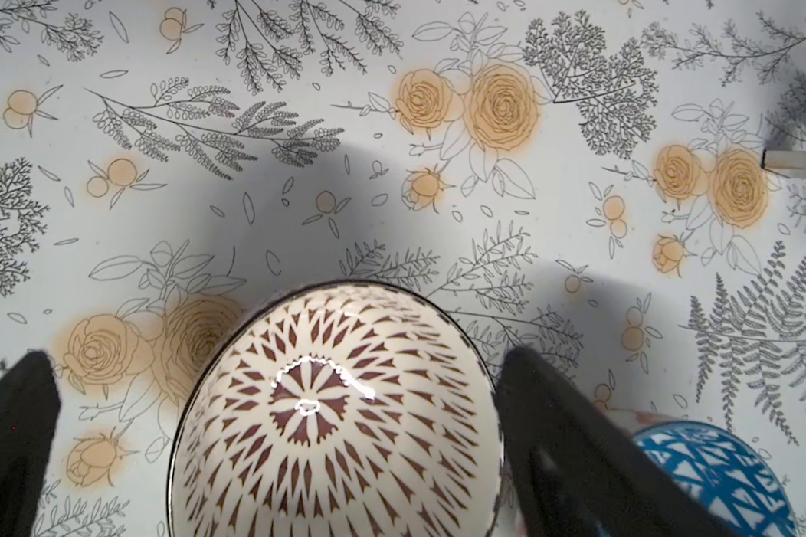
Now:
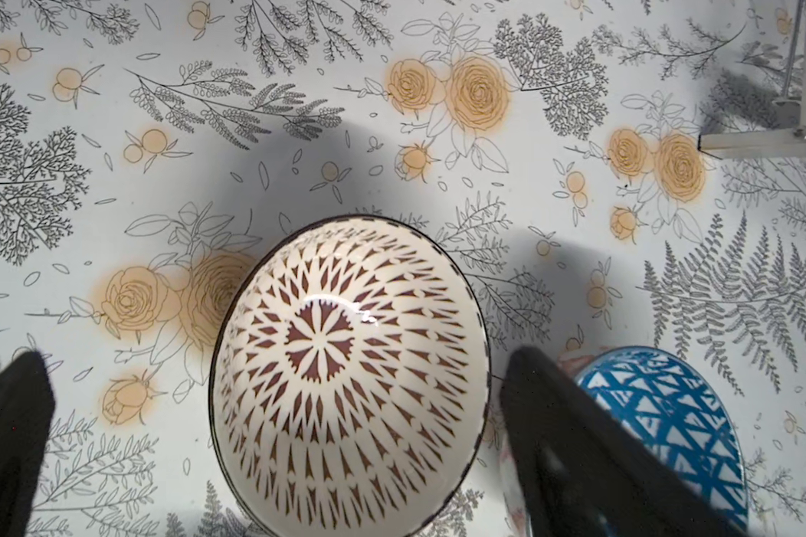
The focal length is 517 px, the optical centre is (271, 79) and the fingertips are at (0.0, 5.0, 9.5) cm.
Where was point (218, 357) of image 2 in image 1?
[186, 424]
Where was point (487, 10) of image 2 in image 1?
[517, 8]
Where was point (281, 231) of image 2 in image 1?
[268, 271]
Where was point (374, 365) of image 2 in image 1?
[371, 427]
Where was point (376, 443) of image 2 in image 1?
[370, 519]
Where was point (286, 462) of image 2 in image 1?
out of view
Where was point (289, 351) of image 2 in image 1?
[274, 411]
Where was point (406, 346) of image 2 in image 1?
[408, 409]
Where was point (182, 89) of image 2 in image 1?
[154, 111]
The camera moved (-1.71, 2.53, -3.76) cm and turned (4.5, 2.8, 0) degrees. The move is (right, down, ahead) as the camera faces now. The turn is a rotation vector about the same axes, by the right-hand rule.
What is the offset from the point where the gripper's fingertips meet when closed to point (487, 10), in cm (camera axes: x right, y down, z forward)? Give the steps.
Same point in image 1: (517, 8)
Lens distortion: small
Corrected for the turn = (517, 8) rotated by (-4.5, -2.8, 0) degrees = (485, 50)
Parallax in y = 50 - 10 = 40 px
Pixels from centre = 50 - 79 = -29 px
Depth = (focal length * move down - pixels from centre * move ahead) / parallax = (517 * 2.53 - (-29) * (-3.76)) / 40 = (1308.01 - 109.04) / 40 = 1198.97 / 40 = 30.0 cm
Right of the camera: about 12.5 cm
Down from the camera: about -3.8 cm
From the fingertips = (right, down, depth) - fingertips = (12.5, -3.8, 30.0) - (0.0, 5.0, 9.5) = (12.5, -8.8, 20.5) cm
Would the fingertips close on that exact spot? no
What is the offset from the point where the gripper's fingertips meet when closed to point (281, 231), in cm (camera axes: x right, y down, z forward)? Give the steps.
Same point in image 1: (268, 271)
Lens distortion: small
Corrected for the turn = (268, 271) rotated by (-4.5, -2.8, 0) degrees = (242, 319)
Parallax in y = 319 - 231 = 88 px
Pixels from centre = 319 - 79 = 240 px
Depth = (focal length * move down - pixels from centre * move ahead) / parallax = (517 * 2.53 - 240 * (-3.76)) / 88 = (1308.01 - (-902.4)) / 88 = 2210.41 / 88 = 25.1 cm
Right of the camera: about 0.5 cm
Down from the camera: about 6.9 cm
From the fingertips = (right, down, depth) - fingertips = (0.5, 6.9, 25.1) - (0.0, 5.0, 9.5) = (0.5, 1.9, 15.6) cm
Would the fingertips close on that exact spot? no
